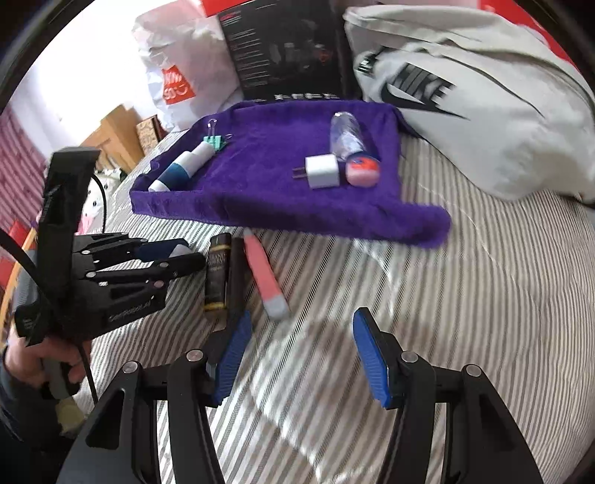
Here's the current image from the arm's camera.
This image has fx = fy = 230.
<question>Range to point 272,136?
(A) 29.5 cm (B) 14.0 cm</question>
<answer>A</answer>
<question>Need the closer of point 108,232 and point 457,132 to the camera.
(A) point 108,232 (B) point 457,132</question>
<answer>B</answer>
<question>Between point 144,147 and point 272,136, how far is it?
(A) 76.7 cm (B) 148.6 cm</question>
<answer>A</answer>
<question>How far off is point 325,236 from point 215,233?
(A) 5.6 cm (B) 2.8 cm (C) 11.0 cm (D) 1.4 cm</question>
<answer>C</answer>
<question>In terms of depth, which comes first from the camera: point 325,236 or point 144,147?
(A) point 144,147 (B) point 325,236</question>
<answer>B</answer>
